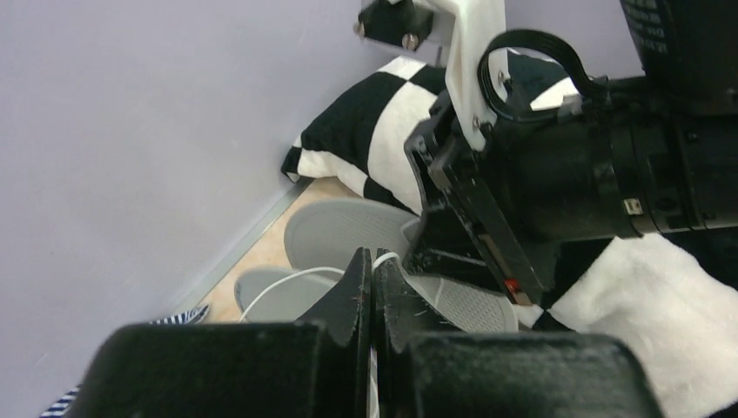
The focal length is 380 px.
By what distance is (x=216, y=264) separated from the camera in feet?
1.942

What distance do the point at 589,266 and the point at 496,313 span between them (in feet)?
0.581

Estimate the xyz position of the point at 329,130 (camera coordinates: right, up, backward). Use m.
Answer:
(-0.068, 0.117, -0.560)

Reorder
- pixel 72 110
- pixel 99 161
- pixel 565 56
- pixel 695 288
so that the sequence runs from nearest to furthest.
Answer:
pixel 565 56
pixel 695 288
pixel 72 110
pixel 99 161

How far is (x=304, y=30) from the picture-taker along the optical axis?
56.5 centimetres

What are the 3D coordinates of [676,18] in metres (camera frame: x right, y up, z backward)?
(0.078, 0.049, -0.096)

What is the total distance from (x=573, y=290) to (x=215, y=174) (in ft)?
1.554

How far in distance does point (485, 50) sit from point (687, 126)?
7.0 centimetres

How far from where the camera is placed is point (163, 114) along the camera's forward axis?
43.5 cm

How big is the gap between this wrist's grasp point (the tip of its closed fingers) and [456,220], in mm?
63

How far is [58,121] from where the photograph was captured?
1.156 ft

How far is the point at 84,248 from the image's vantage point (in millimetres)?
420

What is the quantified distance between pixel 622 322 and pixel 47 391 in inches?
25.45

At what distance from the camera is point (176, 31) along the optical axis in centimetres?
40.9

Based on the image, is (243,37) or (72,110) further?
(243,37)

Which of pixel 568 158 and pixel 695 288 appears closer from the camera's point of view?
pixel 568 158

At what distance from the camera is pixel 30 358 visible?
0.420 meters

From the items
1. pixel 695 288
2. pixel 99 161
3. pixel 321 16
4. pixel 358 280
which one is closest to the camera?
pixel 358 280

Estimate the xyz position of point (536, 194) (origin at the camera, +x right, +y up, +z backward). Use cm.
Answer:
(6.5, 0.6, -15.0)

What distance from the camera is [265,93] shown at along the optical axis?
0.553 meters

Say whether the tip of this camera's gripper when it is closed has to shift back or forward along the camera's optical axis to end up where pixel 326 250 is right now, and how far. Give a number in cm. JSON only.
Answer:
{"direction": "forward", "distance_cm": 13.9}

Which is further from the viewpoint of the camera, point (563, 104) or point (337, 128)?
point (337, 128)

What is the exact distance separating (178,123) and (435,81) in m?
0.323

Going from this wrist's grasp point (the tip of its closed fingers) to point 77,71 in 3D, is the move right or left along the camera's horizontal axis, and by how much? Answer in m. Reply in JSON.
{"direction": "left", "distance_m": 0.279}

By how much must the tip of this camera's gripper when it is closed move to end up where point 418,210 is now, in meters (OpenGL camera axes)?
(0.057, 0.018, -0.352)

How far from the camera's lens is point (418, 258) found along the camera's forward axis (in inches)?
9.27

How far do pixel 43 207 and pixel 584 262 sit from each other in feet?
1.755
